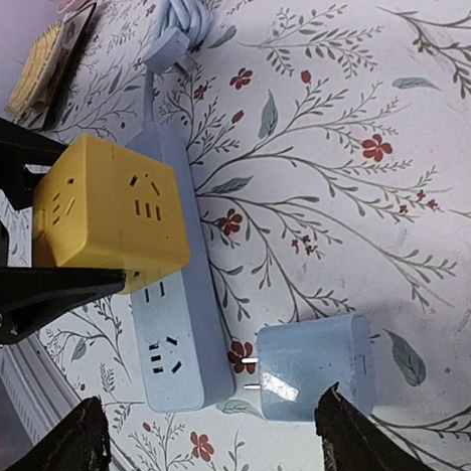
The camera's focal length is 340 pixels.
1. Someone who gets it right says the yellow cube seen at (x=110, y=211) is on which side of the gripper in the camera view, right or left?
left
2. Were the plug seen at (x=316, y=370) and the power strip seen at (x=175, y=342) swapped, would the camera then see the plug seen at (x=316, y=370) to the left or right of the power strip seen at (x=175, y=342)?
left
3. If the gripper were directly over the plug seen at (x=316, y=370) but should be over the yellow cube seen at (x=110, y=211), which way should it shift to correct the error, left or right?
left
